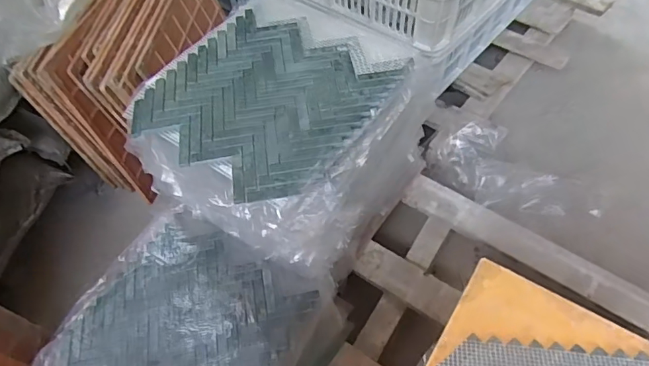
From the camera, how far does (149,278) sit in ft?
2.321

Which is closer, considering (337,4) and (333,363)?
(333,363)

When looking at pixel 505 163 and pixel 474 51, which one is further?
pixel 474 51

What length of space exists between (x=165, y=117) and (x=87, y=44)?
0.883ft

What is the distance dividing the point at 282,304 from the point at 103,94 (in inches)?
16.30

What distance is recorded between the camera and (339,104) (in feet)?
2.009

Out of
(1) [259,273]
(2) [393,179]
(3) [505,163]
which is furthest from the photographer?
(3) [505,163]

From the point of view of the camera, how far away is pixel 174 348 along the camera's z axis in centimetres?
66.2

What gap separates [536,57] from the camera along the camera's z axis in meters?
1.041

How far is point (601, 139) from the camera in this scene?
3.328 feet

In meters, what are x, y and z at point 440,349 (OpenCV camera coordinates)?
(0.123, 0.175, 0.515)

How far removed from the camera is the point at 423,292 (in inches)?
31.60

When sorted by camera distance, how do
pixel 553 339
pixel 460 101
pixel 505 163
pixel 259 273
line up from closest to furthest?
pixel 553 339 < pixel 259 273 < pixel 505 163 < pixel 460 101

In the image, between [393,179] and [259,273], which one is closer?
[259,273]

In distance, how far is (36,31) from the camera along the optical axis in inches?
28.13

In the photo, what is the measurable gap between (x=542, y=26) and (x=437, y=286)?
0.689m

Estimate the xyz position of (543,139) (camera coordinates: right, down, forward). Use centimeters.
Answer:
(47.1, -9.3, 104.5)

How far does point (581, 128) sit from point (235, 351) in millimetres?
838

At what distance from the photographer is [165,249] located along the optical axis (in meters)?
0.733

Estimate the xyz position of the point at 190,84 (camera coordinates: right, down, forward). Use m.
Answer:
(-0.175, -0.129, 0.630)

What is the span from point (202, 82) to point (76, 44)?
0.261 meters

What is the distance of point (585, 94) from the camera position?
3.477 ft

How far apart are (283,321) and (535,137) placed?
0.700 meters
